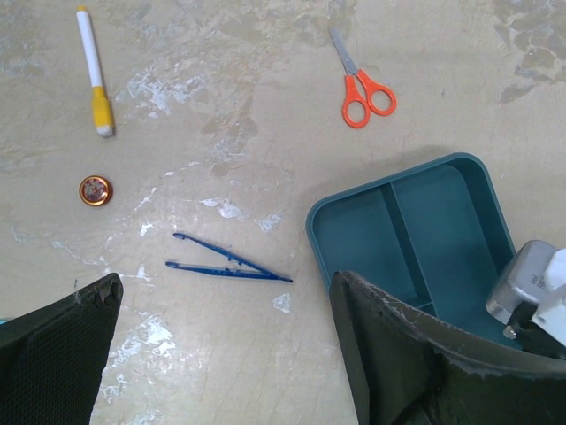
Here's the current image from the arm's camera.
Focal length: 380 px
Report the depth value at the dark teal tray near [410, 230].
12.9 inches

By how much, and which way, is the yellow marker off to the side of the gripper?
4.7 inches left

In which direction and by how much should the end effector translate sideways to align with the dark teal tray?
5.7 inches right

